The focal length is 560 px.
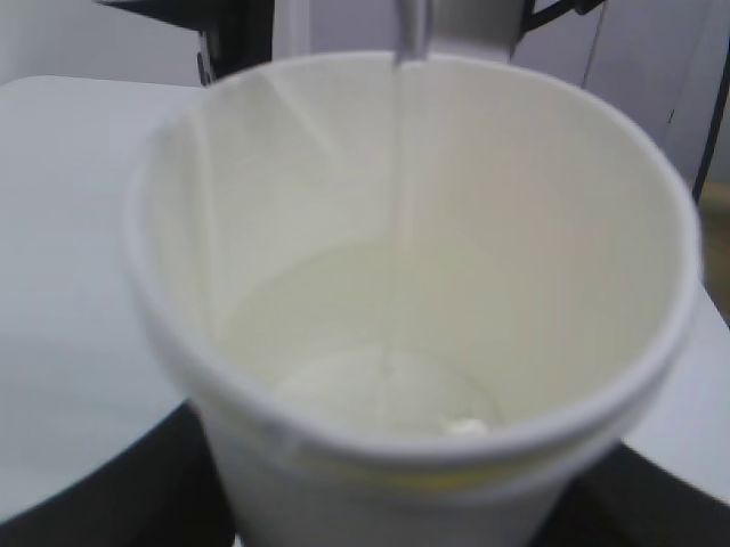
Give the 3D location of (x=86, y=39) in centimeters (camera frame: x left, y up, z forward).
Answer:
(25.9, 20.0, 52.5)

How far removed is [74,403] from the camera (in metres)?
0.220

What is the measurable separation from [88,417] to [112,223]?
0.145 m

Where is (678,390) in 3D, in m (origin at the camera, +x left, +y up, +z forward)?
(-0.133, -0.058, 0.241)

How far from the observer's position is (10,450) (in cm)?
20.1

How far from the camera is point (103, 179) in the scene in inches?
14.68

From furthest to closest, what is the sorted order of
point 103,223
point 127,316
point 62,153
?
1. point 62,153
2. point 103,223
3. point 127,316

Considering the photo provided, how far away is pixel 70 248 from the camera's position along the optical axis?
30.5 cm

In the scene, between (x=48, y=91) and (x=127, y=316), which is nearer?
(x=127, y=316)

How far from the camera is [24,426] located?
21.0cm

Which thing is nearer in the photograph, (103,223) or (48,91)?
(103,223)

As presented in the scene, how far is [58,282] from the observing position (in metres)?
0.282

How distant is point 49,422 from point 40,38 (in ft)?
1.449

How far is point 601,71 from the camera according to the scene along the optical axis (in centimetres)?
80.1

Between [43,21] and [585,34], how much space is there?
65.3 centimetres

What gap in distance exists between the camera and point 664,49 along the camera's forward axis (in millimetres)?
787

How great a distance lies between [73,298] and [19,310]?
23mm
